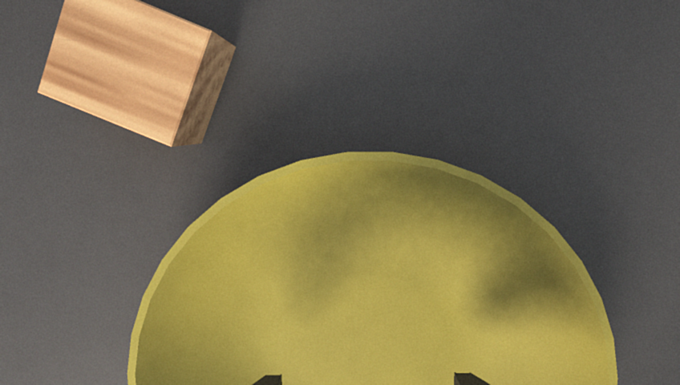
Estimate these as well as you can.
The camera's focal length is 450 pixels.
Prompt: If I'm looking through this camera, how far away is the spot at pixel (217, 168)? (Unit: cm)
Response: 19.4 cm

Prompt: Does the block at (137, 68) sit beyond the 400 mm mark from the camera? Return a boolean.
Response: false

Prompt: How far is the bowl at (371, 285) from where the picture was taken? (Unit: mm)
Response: 195 mm

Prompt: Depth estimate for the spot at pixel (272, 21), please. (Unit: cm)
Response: 18.4 cm

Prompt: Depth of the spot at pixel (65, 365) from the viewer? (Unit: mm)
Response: 209 mm

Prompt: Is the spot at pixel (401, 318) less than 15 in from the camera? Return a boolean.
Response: true

